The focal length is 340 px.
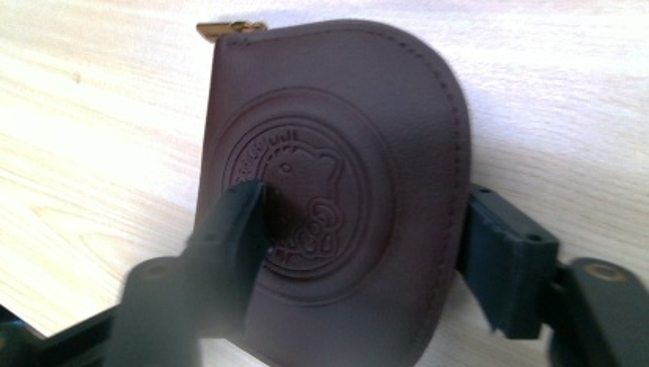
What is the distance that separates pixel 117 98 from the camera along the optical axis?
6.34 inches

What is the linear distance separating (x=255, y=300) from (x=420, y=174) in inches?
2.54

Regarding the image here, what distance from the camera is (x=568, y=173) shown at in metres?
0.097

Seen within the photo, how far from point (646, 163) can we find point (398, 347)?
0.272 ft

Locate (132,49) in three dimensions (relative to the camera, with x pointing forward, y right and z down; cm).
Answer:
(15.5, -8.7, -6.1)

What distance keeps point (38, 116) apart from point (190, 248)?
0.182 metres

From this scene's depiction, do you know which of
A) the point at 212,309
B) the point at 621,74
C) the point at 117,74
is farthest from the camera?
the point at 117,74

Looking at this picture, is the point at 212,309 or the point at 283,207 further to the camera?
the point at 283,207

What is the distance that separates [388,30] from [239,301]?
7.5 cm

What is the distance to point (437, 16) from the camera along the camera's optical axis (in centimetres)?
10.6

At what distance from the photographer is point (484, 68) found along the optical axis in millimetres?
103

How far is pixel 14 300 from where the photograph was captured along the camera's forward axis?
0.208m

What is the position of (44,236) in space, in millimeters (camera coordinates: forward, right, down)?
(192, -159, 30)

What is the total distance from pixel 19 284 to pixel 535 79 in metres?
0.282

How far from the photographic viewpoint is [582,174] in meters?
0.096

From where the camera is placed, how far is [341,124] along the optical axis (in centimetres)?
9.4

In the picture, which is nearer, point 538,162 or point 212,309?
point 212,309

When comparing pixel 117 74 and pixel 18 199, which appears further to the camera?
pixel 18 199

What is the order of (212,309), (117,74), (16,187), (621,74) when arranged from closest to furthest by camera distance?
1. (212,309)
2. (621,74)
3. (117,74)
4. (16,187)

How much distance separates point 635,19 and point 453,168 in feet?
0.206

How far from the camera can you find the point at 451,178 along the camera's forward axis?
0.281 feet

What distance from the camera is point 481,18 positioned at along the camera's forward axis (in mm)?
102

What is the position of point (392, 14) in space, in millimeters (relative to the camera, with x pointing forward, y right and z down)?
(111, 22, -55)
